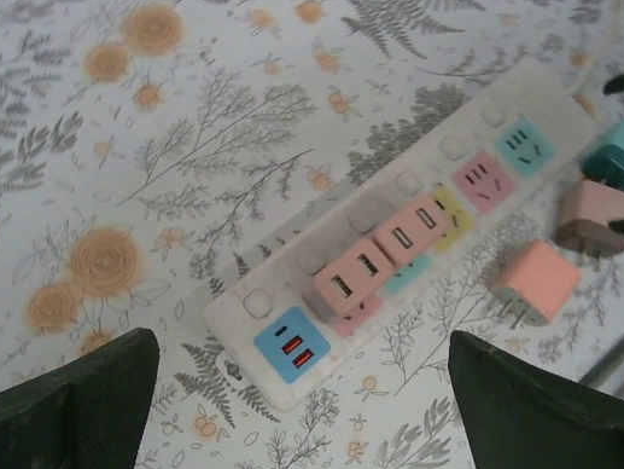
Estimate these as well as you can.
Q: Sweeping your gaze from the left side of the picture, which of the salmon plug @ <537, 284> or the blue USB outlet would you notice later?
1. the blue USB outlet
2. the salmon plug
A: 2
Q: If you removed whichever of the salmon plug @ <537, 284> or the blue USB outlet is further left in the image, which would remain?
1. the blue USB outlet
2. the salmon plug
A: 2
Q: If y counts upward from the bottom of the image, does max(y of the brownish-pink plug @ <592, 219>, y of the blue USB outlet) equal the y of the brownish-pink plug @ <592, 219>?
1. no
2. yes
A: 2
